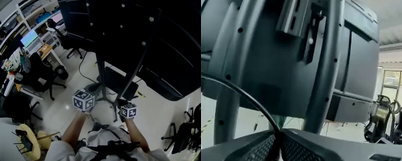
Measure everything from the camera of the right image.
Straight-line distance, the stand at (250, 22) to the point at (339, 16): 8.6 inches.
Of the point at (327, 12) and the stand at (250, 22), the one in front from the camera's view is the stand at (250, 22).
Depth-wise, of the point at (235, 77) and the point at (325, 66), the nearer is the point at (235, 77).
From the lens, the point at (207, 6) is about 7.8 inches away.
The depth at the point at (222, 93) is 5.8 inches.
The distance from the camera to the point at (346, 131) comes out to 105.8 inches.
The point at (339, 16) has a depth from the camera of 9.2 inches.
